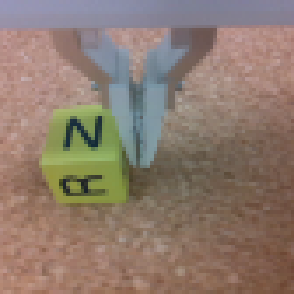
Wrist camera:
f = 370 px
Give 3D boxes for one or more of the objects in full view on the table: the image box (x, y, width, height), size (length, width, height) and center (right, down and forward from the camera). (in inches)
1. yellow letter cube: [38, 105, 92, 98]; [1.8, 1.6, 0.9]; [-1.2, 0.1, 7.5] in

